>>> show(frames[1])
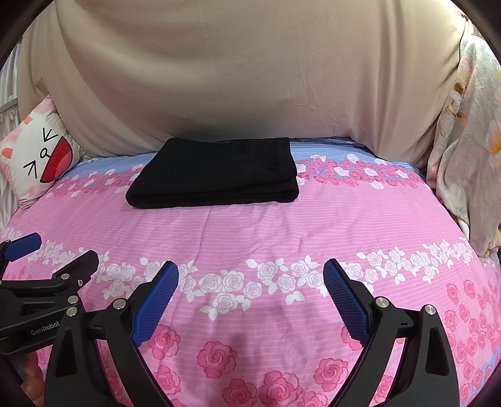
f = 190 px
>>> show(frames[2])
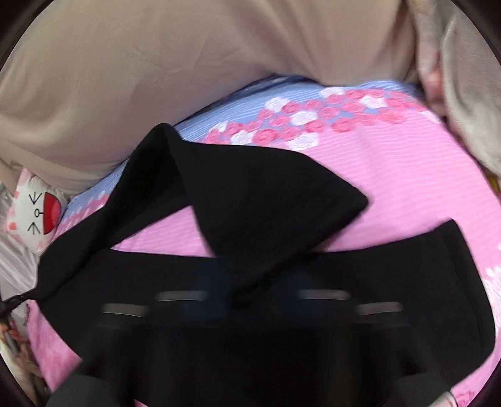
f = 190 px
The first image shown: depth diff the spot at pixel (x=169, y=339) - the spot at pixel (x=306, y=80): -18.3 cm
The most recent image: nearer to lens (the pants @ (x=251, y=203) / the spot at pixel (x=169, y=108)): the pants @ (x=251, y=203)
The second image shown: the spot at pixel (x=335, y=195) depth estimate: 14.1 cm
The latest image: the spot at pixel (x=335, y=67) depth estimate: 21.9 cm
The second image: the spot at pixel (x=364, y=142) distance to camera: 15.9 cm
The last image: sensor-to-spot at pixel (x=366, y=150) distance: 15.3 cm
